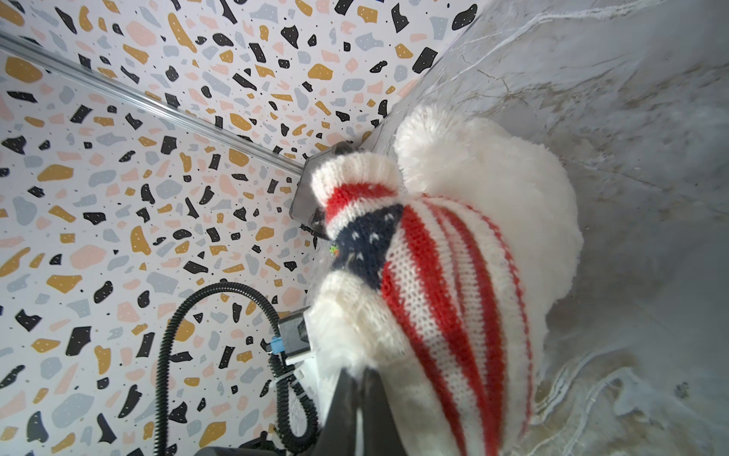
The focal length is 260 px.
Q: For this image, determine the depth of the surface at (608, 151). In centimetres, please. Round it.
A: ~22 centimeters
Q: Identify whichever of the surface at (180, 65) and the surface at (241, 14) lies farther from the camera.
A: The surface at (180, 65)
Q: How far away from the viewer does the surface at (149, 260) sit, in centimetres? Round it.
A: ~68 centimeters
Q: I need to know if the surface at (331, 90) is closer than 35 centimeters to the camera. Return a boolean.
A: False
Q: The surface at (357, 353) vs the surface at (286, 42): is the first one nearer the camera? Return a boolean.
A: True
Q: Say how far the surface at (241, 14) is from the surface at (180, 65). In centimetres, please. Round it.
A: ~24 centimeters
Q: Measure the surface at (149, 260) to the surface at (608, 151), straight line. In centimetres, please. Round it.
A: ~91 centimeters
